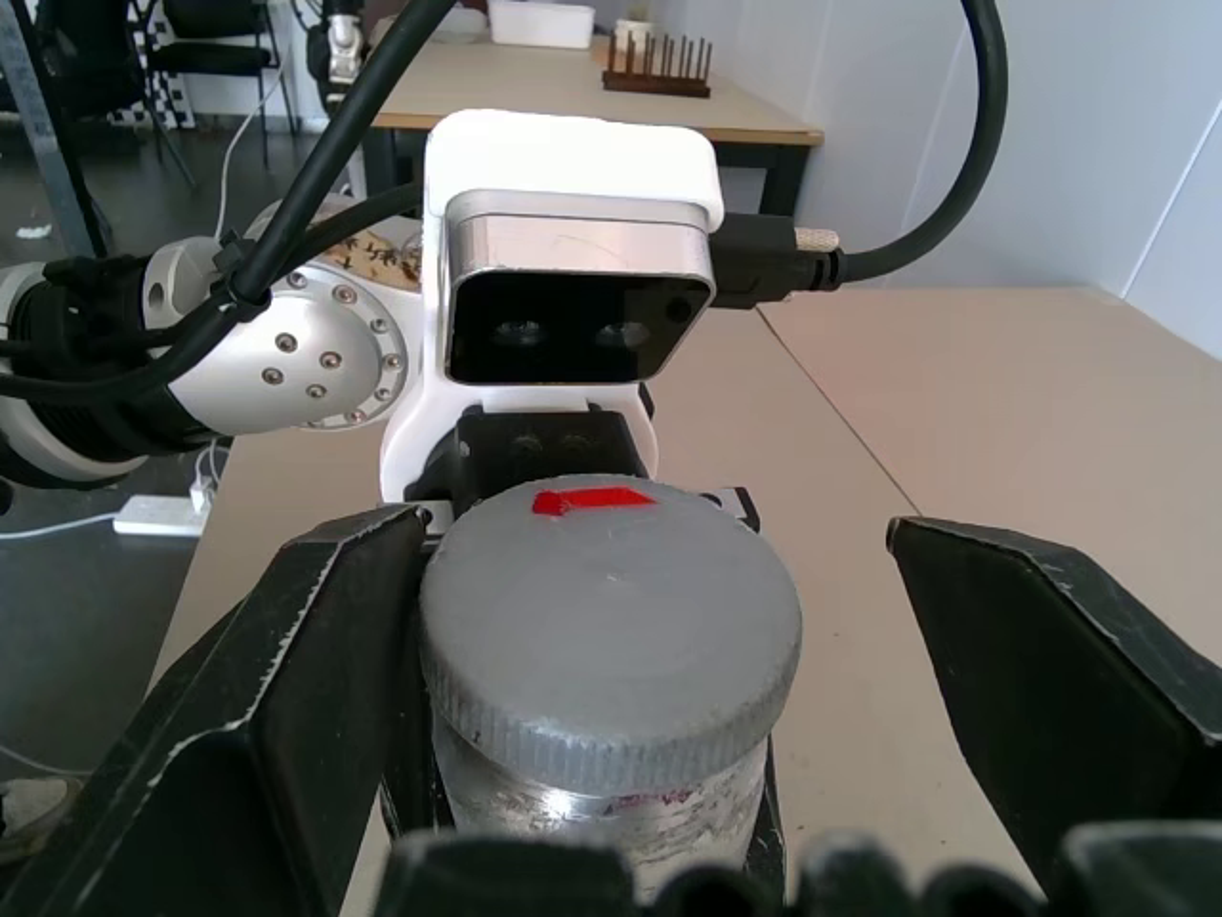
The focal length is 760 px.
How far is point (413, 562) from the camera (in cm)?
9.6
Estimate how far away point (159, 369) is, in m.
0.17
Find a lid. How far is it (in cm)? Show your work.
Pixel: (606, 614)
Endpoints: (424, 635), (800, 635)
Apparent size = 800 - 424 = 376 px
Physical size ≈ 4.3 cm
Depth = focal length × physical size / apparent size = 760 × 4.3 / 376 = 8.7 cm
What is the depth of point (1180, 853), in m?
0.05
